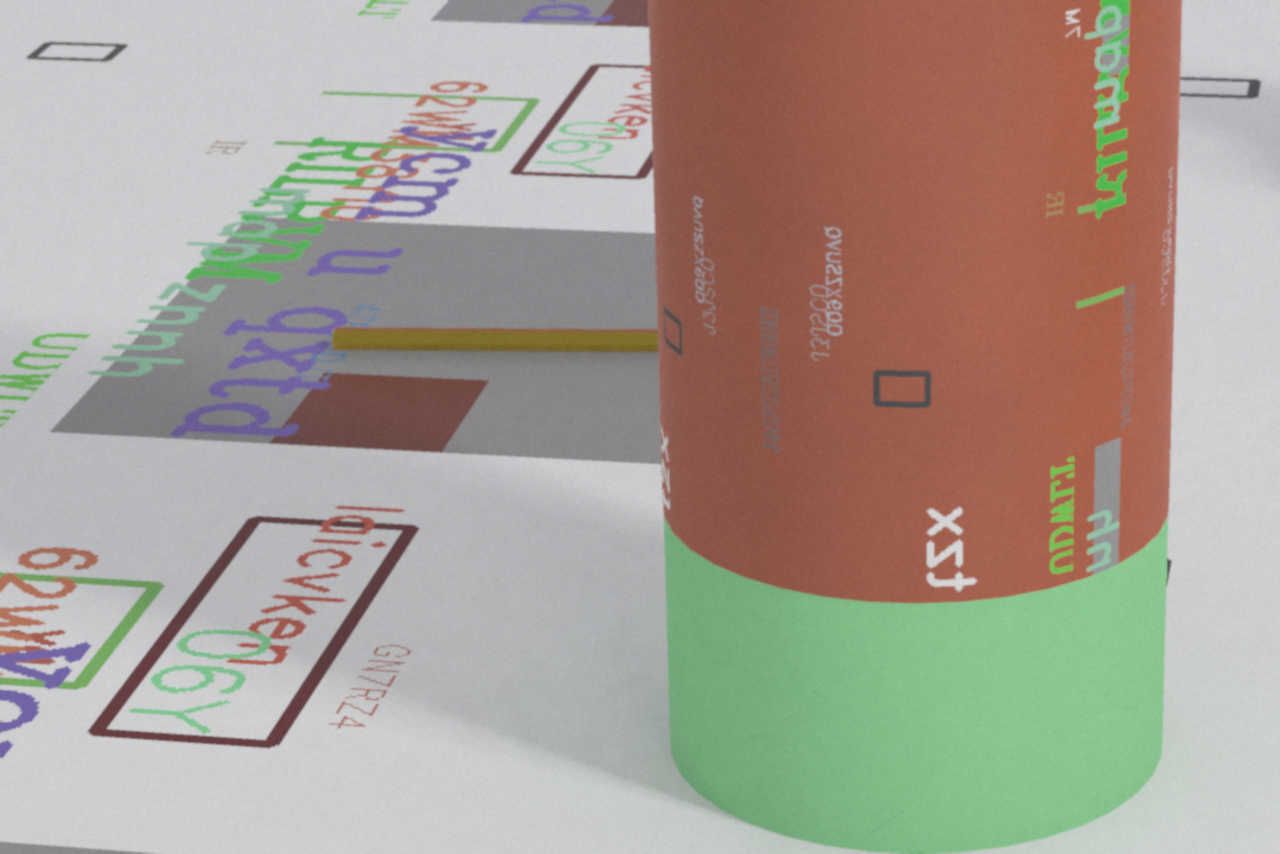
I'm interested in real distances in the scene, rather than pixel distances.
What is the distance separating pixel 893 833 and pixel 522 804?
0.06 metres

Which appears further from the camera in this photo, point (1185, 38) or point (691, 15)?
point (1185, 38)

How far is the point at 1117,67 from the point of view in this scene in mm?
515

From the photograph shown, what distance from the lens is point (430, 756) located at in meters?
0.58

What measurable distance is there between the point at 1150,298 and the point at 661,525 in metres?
0.15

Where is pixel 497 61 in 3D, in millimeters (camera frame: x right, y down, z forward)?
(-35, -90, 933)

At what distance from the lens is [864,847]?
550 mm

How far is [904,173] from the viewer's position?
0.51m

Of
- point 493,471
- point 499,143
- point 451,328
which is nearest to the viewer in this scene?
point 493,471

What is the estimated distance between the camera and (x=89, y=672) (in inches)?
24.18

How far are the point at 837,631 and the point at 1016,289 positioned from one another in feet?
0.19

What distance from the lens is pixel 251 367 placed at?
741mm

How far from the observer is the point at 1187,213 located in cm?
81.1

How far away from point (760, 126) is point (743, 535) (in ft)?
0.20

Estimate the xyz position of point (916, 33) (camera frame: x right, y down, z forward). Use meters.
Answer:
(0.037, -0.052, 0.503)

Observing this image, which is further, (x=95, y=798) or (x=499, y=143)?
(x=499, y=143)

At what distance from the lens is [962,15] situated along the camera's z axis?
50.2 cm
